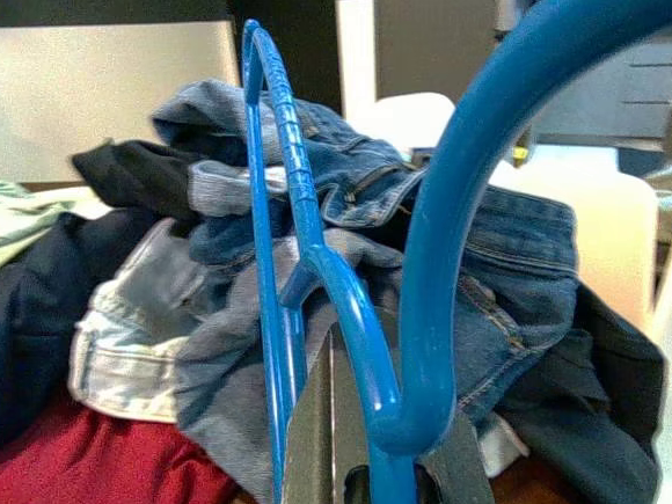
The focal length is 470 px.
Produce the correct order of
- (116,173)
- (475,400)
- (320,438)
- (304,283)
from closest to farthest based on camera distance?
1. (320,438)
2. (304,283)
3. (475,400)
4. (116,173)

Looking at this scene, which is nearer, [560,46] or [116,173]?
[560,46]

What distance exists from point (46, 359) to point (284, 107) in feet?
0.852

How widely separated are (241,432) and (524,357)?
0.153 metres

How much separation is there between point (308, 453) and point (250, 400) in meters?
0.185

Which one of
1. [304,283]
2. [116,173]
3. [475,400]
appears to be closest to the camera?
[304,283]

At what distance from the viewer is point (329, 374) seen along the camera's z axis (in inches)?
3.13

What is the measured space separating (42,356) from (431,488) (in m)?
0.312

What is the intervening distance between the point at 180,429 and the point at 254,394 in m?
0.046

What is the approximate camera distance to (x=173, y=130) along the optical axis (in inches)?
13.32

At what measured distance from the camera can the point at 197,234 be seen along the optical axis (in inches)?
11.00

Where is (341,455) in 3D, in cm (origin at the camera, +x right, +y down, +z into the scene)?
(0.1, 2.9, 6.7)

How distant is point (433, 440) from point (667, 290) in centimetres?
62.5

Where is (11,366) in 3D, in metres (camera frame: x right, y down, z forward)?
(-0.201, 0.071, 0.291)

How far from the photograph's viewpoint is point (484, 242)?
257 millimetres

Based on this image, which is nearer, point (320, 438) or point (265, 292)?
point (320, 438)

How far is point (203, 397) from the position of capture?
0.834ft

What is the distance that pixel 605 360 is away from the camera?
0.312m

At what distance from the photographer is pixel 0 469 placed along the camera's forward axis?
27.0cm

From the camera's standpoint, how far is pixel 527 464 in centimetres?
26.1

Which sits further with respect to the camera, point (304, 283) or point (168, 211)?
point (168, 211)

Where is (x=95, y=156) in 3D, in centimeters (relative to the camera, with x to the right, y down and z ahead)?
(-18.3, -7.3, 35.8)

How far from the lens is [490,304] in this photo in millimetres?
253
